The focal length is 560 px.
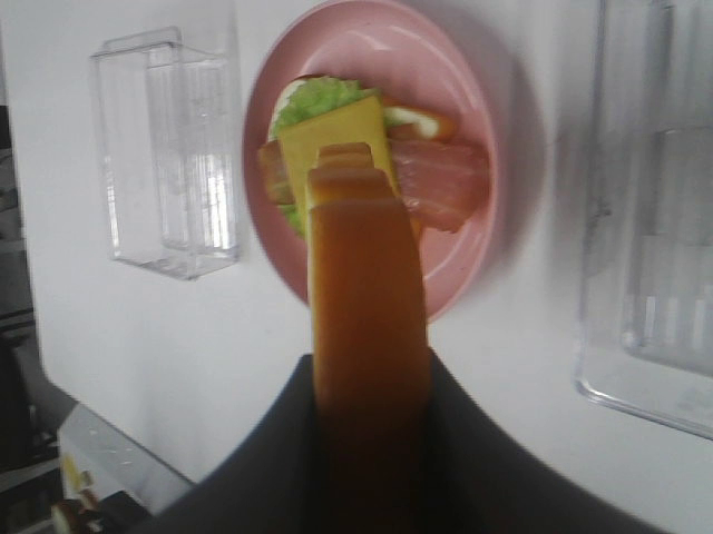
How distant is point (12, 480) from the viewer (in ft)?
8.159

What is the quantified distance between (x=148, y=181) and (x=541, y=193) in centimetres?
38.9

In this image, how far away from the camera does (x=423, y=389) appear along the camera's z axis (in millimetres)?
89

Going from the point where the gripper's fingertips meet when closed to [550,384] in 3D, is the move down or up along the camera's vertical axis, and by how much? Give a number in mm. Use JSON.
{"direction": "down", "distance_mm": 45}

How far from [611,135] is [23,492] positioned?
3.041 meters

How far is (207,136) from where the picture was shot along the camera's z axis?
47.6cm

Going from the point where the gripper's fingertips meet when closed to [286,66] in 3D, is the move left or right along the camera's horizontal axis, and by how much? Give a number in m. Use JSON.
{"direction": "left", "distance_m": 0.047}

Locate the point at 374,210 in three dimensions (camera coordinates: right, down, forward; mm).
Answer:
(3, -6, 94)

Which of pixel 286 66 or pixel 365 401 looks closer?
pixel 365 401

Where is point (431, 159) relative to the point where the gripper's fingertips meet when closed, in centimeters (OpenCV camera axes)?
(4.1, -7.9, 18.6)

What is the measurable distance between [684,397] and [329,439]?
247 mm

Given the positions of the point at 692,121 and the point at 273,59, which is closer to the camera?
the point at 692,121

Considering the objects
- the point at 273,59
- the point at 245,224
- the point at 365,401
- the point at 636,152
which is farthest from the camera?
the point at 245,224

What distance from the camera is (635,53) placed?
263 millimetres

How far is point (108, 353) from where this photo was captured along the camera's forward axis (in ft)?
2.176

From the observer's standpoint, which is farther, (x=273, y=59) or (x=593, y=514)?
(x=273, y=59)

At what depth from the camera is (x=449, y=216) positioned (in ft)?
0.998

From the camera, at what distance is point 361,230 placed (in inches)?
3.55

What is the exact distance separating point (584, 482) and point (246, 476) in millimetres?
288

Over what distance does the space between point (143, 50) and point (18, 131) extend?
0.396 meters

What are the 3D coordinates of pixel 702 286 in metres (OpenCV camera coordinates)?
(0.158, 0.018, 0.258)

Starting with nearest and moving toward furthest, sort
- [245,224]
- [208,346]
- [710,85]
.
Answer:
[710,85] → [245,224] → [208,346]

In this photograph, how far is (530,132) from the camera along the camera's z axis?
29.9cm

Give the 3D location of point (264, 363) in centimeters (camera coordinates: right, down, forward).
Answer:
(-7.8, 9.9, 47.5)

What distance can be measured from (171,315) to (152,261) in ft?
0.234

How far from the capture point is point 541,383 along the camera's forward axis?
1.031ft

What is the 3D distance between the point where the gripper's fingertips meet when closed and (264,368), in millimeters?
371
